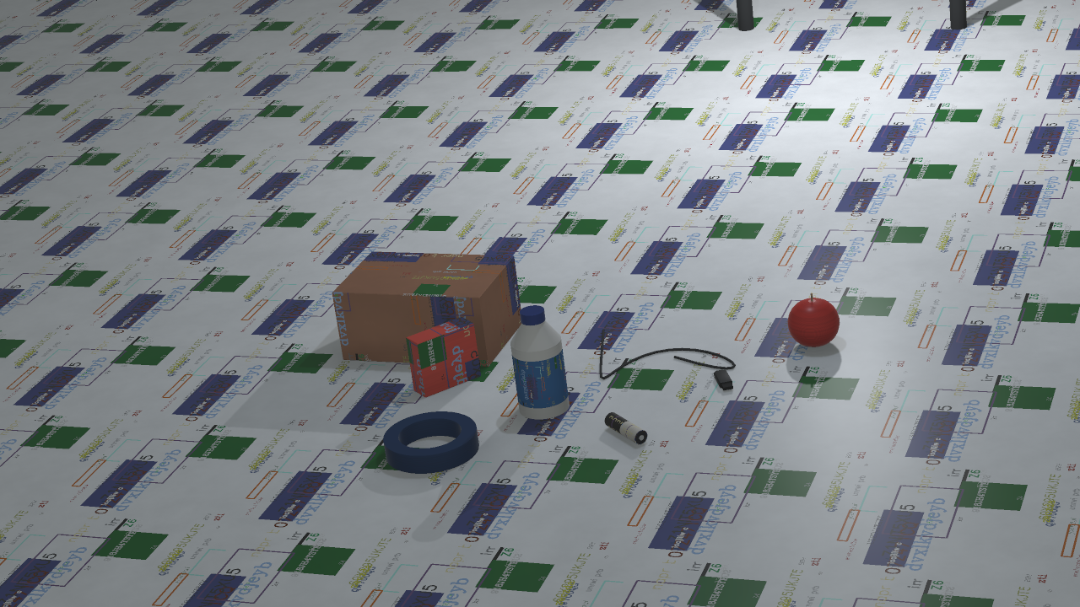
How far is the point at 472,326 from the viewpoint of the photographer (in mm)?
2876

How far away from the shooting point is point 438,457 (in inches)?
105.31

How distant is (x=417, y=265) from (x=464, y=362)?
0.608 feet

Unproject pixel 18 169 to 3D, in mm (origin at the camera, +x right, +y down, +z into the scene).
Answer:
(-879, -227, 3846)

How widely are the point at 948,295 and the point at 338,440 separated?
2.682ft

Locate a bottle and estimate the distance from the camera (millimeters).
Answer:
[538, 367], 2747 millimeters

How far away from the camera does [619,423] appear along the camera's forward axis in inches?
106.56

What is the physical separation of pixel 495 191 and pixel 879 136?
599 mm

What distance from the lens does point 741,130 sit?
11.859ft

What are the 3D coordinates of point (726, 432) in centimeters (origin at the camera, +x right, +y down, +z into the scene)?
(21.9, 15.3, 268.9)

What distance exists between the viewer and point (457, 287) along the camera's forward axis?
2.926m

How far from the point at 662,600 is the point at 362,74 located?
6.331 ft

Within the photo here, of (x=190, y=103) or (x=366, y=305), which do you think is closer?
(x=366, y=305)

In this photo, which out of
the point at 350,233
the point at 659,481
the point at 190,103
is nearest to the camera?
the point at 659,481

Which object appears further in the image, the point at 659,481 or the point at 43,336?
the point at 43,336

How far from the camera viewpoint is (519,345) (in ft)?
9.016

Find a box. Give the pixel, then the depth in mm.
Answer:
[443,357], 2864 mm

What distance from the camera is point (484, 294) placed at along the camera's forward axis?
2.906 meters

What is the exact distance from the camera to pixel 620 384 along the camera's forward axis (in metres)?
2.837
